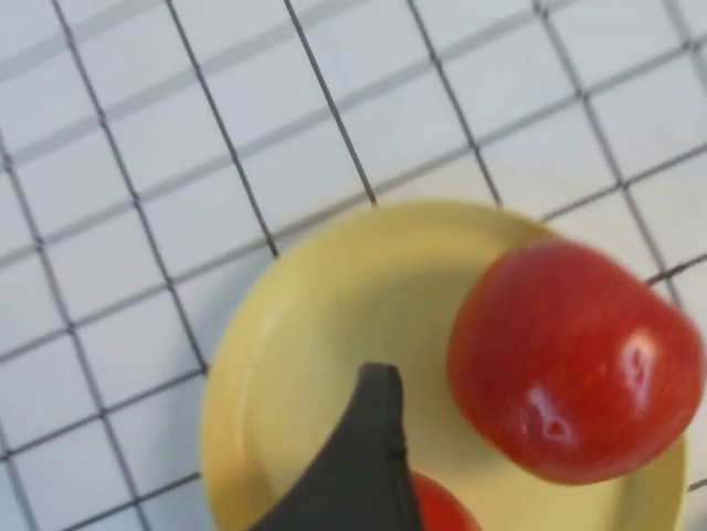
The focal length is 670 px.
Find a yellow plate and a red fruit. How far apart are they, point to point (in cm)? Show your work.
Yellow plate: pixel (371, 290), depth ~ 28.9 cm
Red fruit: pixel (576, 370), depth ~ 19.8 cm
Gap in the image plane ~ 6.1 cm
Depth gap = 28.9 - 19.8 = 9.1 cm
Straight-line distance = sqrt(gap in the image plane**2 + depth gap**2) = sqrt(6.1**2 + 9.1**2) = 11.0 cm
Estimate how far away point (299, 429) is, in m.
0.290
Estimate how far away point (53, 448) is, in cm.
30.7
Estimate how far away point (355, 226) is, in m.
0.283
